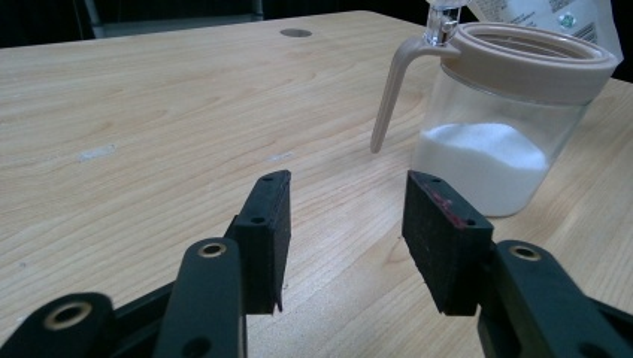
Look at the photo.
### Depth ordering question: point x=318, y=76 in front of point x=438, y=63 relative to the camera? Format: JSON
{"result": true}

### What is the direct line distance between point x=547, y=143 and point x=142, y=176 in inches? Format: JSON
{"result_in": 9.2}

### Figure out whether point x=547, y=143 or point x=142, y=176 is nearer the camera. Format: JSON
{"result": "point x=547, y=143"}

### At what distance from the camera does point x=293, y=223 appear in inches? Format: JSON
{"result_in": 7.2}

### Would you say point x=281, y=318 sits under 4 inches away from the camera? Format: JSON
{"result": false}

